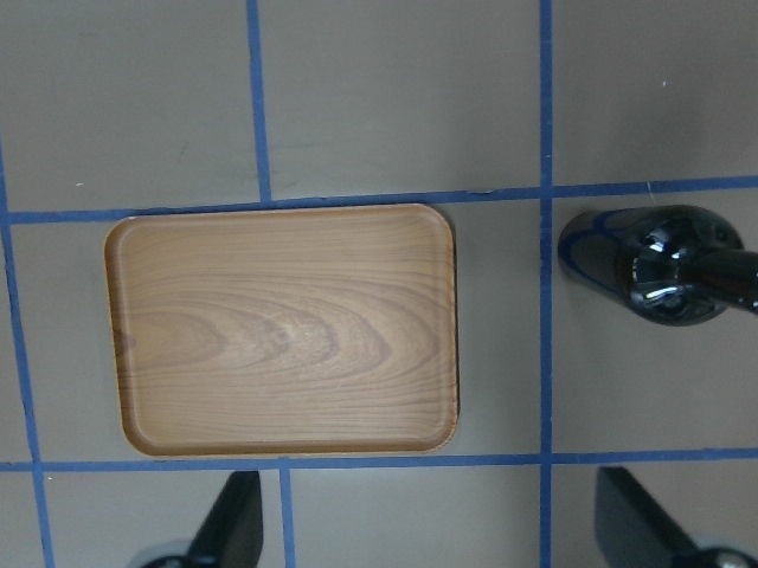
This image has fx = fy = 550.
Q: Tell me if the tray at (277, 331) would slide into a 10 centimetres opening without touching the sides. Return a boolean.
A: False
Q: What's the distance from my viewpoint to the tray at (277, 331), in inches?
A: 19.6 inches.
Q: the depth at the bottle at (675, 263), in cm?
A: 30.9 centimetres.
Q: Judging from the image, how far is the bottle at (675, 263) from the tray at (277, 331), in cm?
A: 32.7 centimetres.
